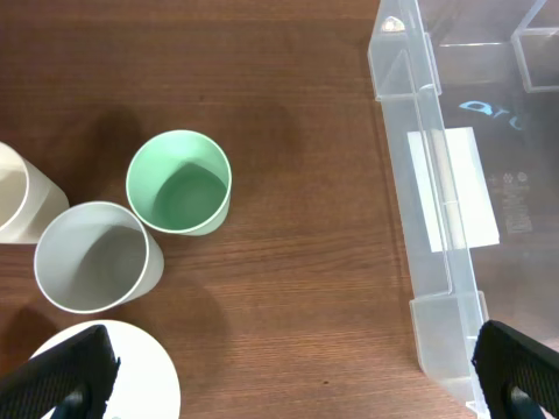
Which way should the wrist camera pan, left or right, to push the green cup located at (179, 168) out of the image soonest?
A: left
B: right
B
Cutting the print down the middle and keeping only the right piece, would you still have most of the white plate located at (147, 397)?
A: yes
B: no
B
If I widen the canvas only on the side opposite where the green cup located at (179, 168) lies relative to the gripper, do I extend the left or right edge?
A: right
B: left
A
